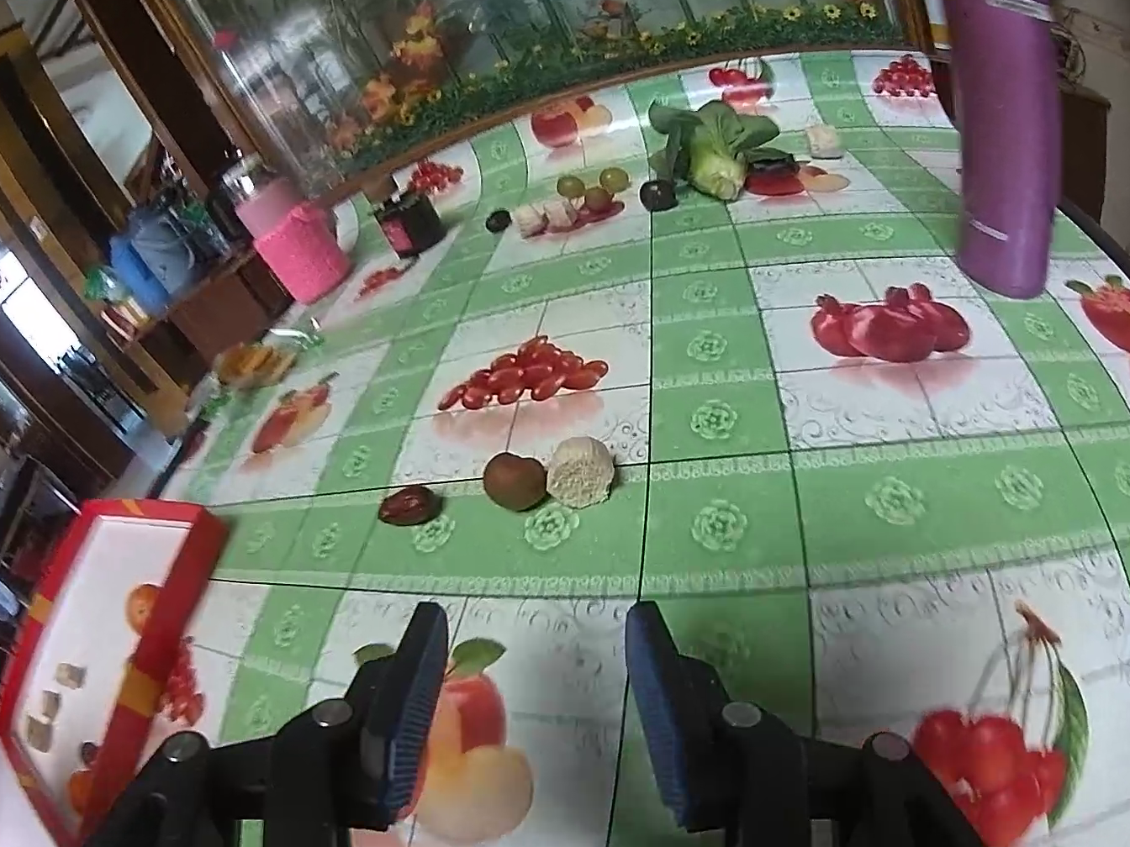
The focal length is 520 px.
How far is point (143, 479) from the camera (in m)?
2.496
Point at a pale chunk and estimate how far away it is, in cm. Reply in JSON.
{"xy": [579, 472], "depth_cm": 19.5}
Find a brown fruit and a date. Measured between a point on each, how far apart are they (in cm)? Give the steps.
Brown fruit: at (514, 481), depth ~ 20.3 cm
Date: at (409, 507), depth ~ 22.7 cm
Gap in the image plane ~ 4.9 cm
Depth gap = 22.7 - 20.3 = 2.4 cm
Total distance = sqrt(gap in the image plane**2 + depth gap**2) = sqrt(4.9**2 + 2.4**2) = 5.5 cm
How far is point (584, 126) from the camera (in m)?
0.458
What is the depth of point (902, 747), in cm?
6.1
